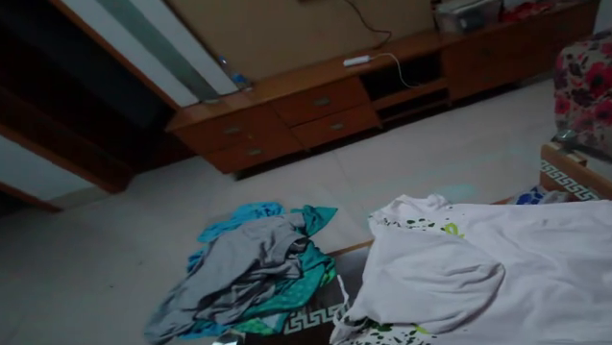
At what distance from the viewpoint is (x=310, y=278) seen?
0.604m

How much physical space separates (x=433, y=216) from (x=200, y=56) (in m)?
1.854

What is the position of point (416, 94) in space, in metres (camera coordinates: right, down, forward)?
(0.642, -0.626, 1.818)

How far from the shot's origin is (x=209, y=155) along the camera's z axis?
86.46 inches

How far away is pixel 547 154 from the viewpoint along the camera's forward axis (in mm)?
751

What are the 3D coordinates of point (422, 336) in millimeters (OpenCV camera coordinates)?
(163, 335, 391)

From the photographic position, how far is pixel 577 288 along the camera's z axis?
31.8cm

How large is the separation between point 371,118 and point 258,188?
3.044 ft

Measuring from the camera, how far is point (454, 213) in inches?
23.04

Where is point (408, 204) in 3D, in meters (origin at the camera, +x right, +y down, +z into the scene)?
(0.227, 0.092, 0.675)

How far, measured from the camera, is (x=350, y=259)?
1002 millimetres

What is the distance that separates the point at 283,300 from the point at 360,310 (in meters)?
0.181

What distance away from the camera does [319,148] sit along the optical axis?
2085 mm

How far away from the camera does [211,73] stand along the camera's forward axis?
2121 mm

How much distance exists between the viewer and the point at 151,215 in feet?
7.591

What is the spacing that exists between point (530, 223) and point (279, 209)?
655 millimetres
